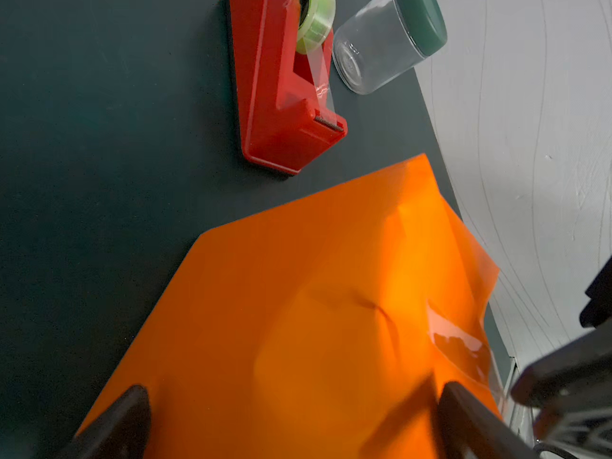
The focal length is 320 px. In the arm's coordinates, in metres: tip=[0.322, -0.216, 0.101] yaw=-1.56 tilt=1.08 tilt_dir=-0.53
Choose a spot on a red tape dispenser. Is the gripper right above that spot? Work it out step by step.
Red tape dispenser: at (284, 71)
Where the gripper would land: (290, 408)
Offset right in the picture ≈ 0.041 m
Offset up in the picture ≈ 0.188 m
Picture right, in the arm's axes = (cos(yaw), sin(yaw)) = (cos(-1.56), sin(-1.56)) = (0.011, -1.000)
Picture up, in the arm's axes = (-sin(yaw), cos(yaw)) = (1.000, 0.011)
Move = offset right · picture right + offset up · picture up = 0.041 · (0.011, -1.000) + 0.188 · (1.000, 0.011) = (0.188, -0.039) m
New position = tip + move = (0.322, -0.216) + (0.188, -0.039) = (0.510, -0.255) m
Length of the move = √(0.188² + (-0.039)²) = 0.192 m
Lined up (within 0.02 m)? 0.192 ≥ 0.02, so no
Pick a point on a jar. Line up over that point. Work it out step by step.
Jar: at (389, 32)
Where the gripper would land: (290, 408)
Offset right in the picture ≈ 0.172 m
Offset up in the picture ≈ 0.318 m
Picture right, in the arm's axes = (cos(yaw), sin(yaw)) = (cos(-1.56), sin(-1.56)) = (0.011, -1.000)
Picture up, in the arm's axes = (-sin(yaw), cos(yaw)) = (1.000, 0.011)
Move = offset right · picture right + offset up · picture up = 0.172 · (0.011, -1.000) + 0.318 · (1.000, 0.011) = (0.320, -0.169) m
New position = tip + move = (0.322, -0.216) + (0.320, -0.169) = (0.642, -0.385) m
Length of the move = √(0.320² + (-0.169)²) = 0.362 m
Lined up to begin with (within 0.02 m)? 0.362 ≥ 0.02, so no
